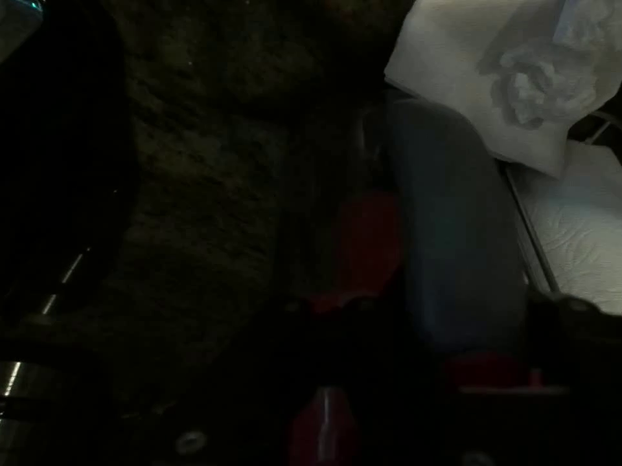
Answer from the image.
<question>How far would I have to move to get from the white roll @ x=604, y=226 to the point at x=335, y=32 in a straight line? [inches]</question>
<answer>Approximately 7.9 in.</answer>
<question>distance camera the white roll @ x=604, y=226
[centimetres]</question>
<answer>Its depth is about 27.3 cm.</answer>
